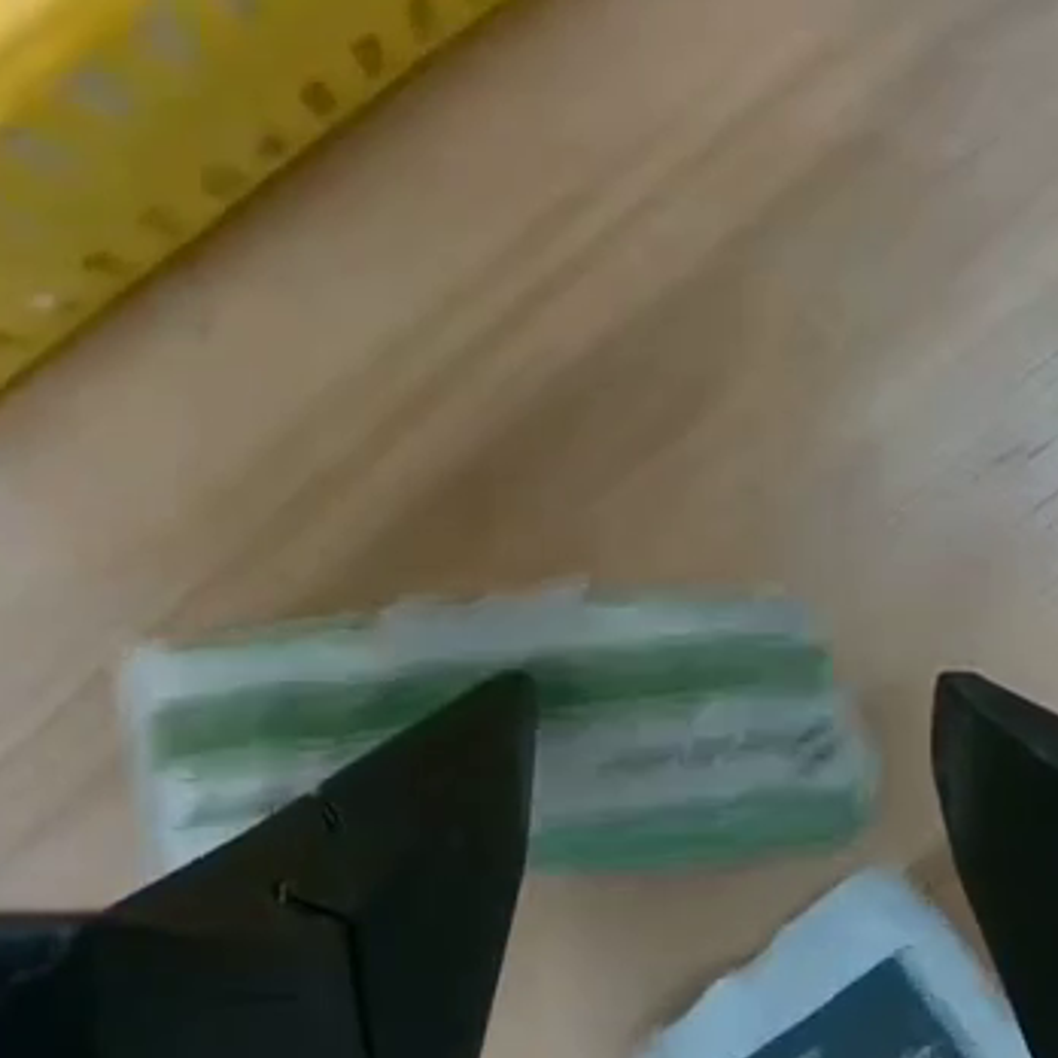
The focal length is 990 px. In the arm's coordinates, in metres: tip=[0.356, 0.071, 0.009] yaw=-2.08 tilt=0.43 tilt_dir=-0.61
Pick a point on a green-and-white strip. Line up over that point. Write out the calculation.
Green-and-white strip: at (670, 706)
Where the gripper would land: (733, 724)
Error right in the picture ~ -0.007 m
Error up in the picture ~ 0.002 m
Picture right, in the arm's axes = (cos(yaw), sin(yaw)) = (cos(-2.08), sin(-2.08)) = (-0.487, -0.873)
Picture up, in the arm's axes = (-sin(yaw), cos(yaw)) = (0.873, -0.487)
Move = error right * picture right + error up * picture up = -0.007 * (-0.487, -0.873) + 0.002 * (0.873, -0.487) = (0.005, 0.005) m
New position = tip + move = (0.356, 0.071) + (0.005, 0.005) = (0.361, 0.076) m
Length of the move = sqrt(0.005**2 + 0.005**2) = 0.007 m
Lined up before the move (within 0.02 m)? 0.007 < 0.02, so yes
